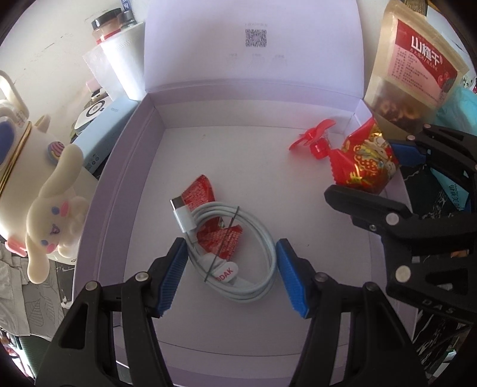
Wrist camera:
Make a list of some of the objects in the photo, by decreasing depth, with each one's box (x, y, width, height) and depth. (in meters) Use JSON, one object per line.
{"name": "light blue box", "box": [74, 96, 64, 78], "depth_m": 0.166}
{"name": "red plastic propeller", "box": [289, 119, 47, 31], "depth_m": 0.145}

